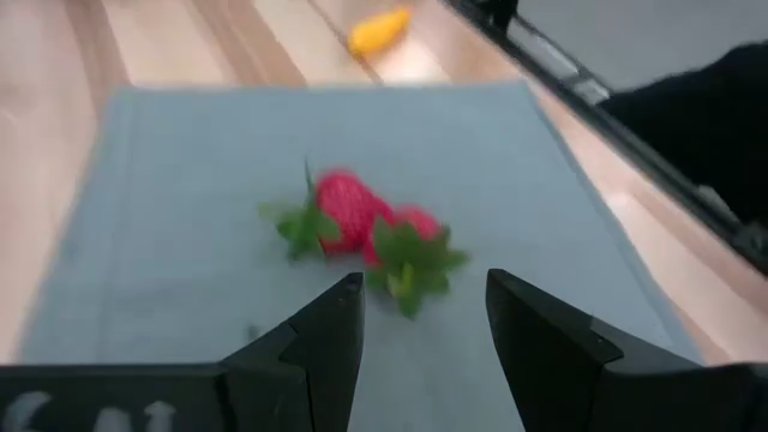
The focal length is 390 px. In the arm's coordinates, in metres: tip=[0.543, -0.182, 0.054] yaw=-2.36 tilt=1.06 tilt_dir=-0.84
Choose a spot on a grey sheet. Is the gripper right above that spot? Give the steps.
Grey sheet: pixel (172, 274)
Spot straight below the gripper: (405, 348)
Gap right in the picture ≈ -0.090 m
Gap up in the picture ≈ 0.023 m
Picture right, in the arm's axes = (cos(yaw), sin(yaw)) = (cos(-2.36), sin(-2.36)) = (-0.710, -0.704)
Picture up, in the arm's axes = (-sin(yaw), cos(yaw)) = (0.704, -0.710)
Move = gap right × picture right + gap up × picture up = -0.090 × (-0.710, -0.704) + 0.023 × (0.704, -0.710) = (0.080, 0.047) m
Target = tip + move = (0.543, -0.182) + (0.080, 0.047) = (0.623, -0.135) m
Length of the move = √(0.080² + 0.047²) = 0.093 m
Lined up (within 0.02 m)? 0.093 ≥ 0.02, so no
